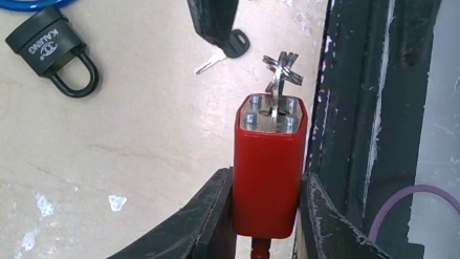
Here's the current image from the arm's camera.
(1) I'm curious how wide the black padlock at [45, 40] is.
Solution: approx. 52 millimetres
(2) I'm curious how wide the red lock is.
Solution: approx. 17 millimetres
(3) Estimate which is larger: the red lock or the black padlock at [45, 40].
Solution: the black padlock
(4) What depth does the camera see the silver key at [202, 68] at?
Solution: approx. 458 millimetres
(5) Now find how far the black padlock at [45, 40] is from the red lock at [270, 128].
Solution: approx. 392 millimetres
